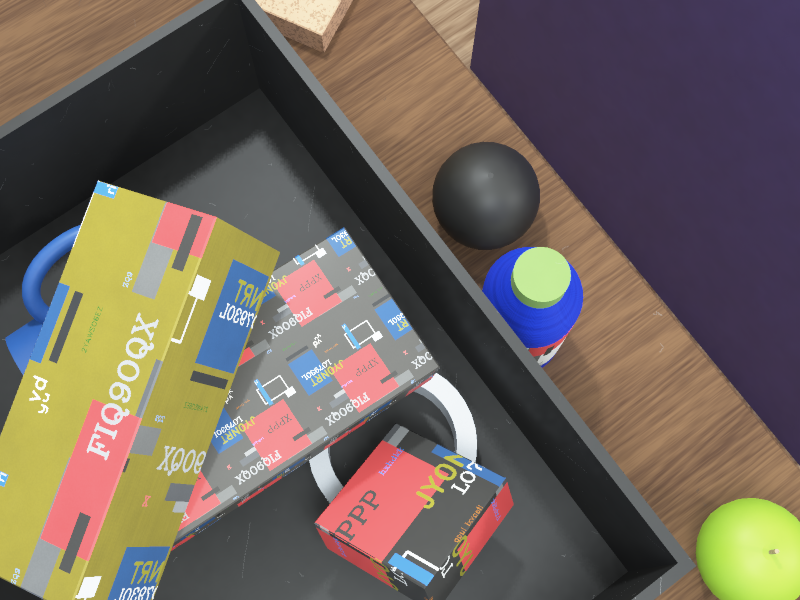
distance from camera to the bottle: 566 millimeters
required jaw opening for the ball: 64 millimeters
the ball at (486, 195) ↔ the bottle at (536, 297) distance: 100 millimeters
